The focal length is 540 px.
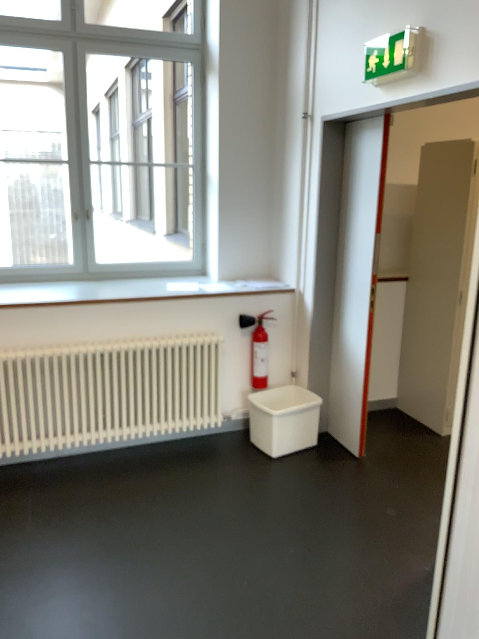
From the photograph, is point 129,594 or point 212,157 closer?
point 129,594

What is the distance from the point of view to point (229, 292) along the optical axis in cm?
347

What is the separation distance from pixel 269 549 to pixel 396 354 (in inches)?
79.3

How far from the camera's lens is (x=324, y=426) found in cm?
366

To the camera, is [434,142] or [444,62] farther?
[434,142]

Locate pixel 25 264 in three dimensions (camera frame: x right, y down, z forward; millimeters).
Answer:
(-1463, -328, 3703)

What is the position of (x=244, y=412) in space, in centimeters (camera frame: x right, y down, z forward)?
(4, 65, 355)

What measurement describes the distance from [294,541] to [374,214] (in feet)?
5.76

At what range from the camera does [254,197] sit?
12.6ft

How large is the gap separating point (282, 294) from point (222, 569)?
1.78m

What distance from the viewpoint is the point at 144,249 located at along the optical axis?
404 centimetres

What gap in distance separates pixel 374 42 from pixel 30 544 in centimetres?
287

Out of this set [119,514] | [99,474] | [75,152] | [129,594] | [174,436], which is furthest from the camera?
[75,152]

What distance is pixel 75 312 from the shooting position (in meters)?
3.16

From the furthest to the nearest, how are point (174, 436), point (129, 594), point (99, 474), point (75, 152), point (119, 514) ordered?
1. point (75, 152)
2. point (174, 436)
3. point (99, 474)
4. point (119, 514)
5. point (129, 594)

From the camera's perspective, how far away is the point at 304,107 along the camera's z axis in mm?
3361

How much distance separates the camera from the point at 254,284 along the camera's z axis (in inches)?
145

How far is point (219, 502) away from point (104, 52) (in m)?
2.91

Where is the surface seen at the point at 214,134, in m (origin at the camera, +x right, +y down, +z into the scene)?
(-0.16, -1.22, 3.72)

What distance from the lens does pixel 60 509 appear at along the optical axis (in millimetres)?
2738

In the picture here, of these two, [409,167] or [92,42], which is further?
[409,167]

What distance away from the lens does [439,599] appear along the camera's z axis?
5.79 feet

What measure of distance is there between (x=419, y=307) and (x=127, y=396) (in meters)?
2.09
